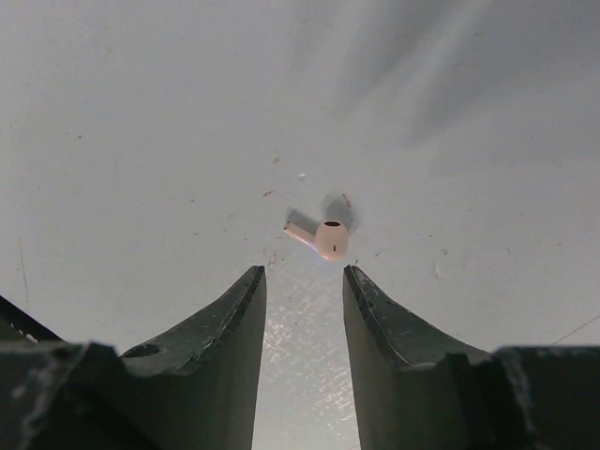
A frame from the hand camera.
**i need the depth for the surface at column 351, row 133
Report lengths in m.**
around 0.17 meters

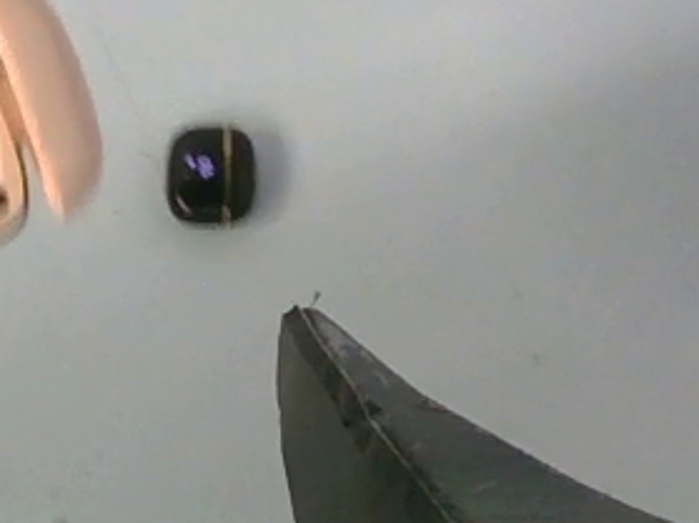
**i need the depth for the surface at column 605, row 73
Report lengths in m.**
around 0.61 meters

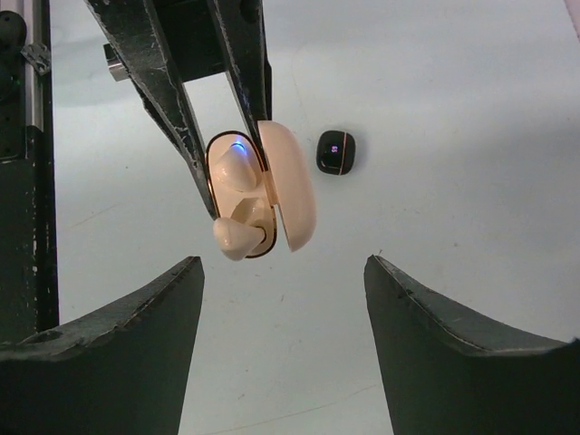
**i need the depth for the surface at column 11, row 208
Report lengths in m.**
around 0.44 meters

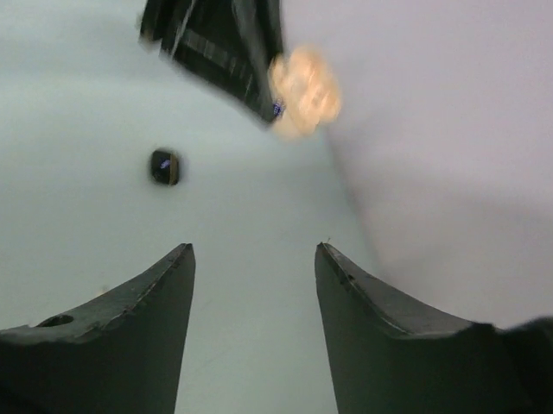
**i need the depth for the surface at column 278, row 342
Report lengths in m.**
around 0.52 meters

